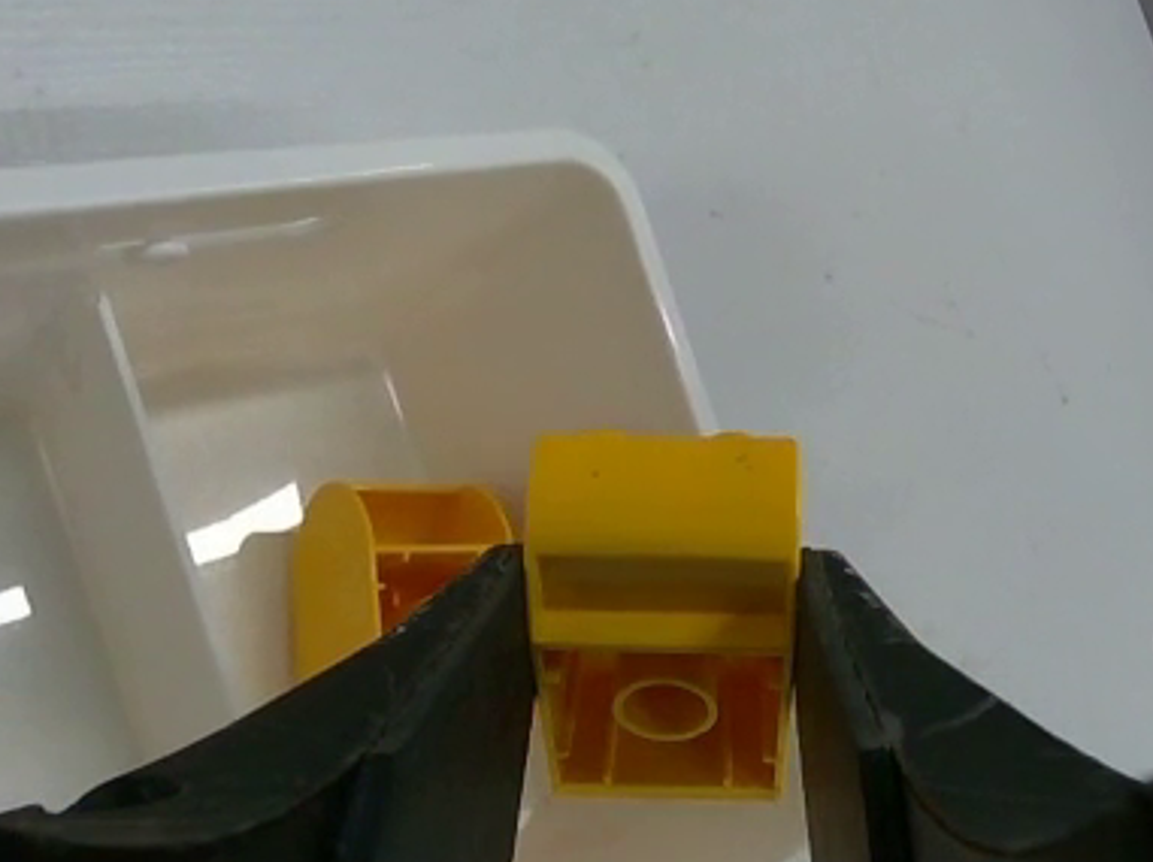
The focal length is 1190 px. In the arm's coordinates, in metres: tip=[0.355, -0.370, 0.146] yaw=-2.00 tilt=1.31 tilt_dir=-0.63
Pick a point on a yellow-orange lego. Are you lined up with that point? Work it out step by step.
Yellow-orange lego: pixel (667, 542)
Going straight down, the gripper lands at: (682, 574)
Offset right in the image: about -0.011 m
Offset up in the image: about -0.001 m
Image right, in the arm's axes = (cos(yaw), sin(yaw)) = (cos(-2.00), sin(-2.00)) = (-0.416, -0.909)
Image up, in the arm's axes = (-sin(yaw), cos(yaw)) = (0.909, -0.416)
Move = offset right * image right + offset up * image up = -0.011 * (-0.416, -0.909) + (-0.001) * (0.909, -0.416) = (0.004, 0.010) m
New position = tip + move = (0.355, -0.370) + (0.004, 0.010) = (0.359, -0.360) m
Distance to move = sqrt(0.004^2 + 0.010^2) = 0.011 m
Lined up (within 0.02 m)? 0.011 < 0.02, so yes
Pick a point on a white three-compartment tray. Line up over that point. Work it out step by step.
White three-compartment tray: pixel (62, 397)
Going straight down, the gripper lands at: (682, 574)
Offset right in the image: about -0.062 m
Offset up in the image: about 0.044 m
Image right, in the arm's axes = (cos(yaw), sin(yaw)) = (cos(-2.00), sin(-2.00)) = (-0.416, -0.909)
Image up, in the arm's axes = (-sin(yaw), cos(yaw)) = (0.909, -0.416)
Move = offset right * image right + offset up * image up = -0.062 * (-0.416, -0.909) + 0.044 * (0.909, -0.416) = (0.066, 0.038) m
New position = tip + move = (0.355, -0.370) + (0.066, 0.038) = (0.421, -0.332) m
Distance to move = sqrt(0.066^2 + 0.038^2) = 0.076 m
Lined up before moving (within 0.02 m)? 0.076 >= 0.02, so no
